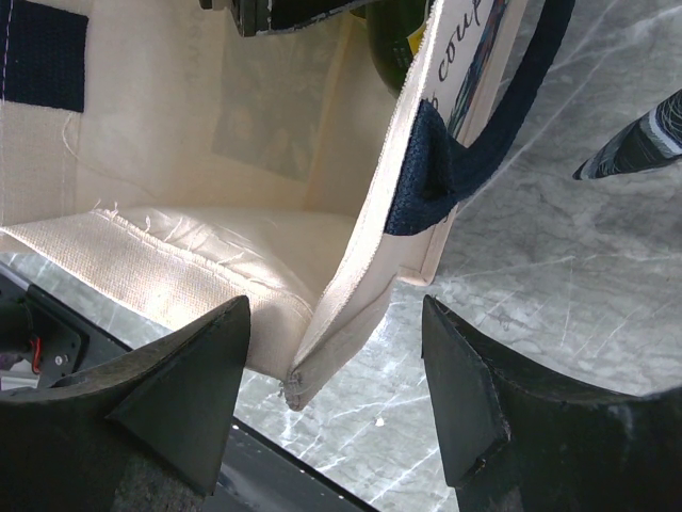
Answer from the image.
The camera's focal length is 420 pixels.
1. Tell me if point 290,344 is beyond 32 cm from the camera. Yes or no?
no
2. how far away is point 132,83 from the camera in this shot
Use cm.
19.0
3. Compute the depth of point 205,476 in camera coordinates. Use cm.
10.3
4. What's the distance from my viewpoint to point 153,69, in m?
0.198
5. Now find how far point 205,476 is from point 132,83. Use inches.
6.7
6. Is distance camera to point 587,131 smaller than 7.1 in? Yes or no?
no
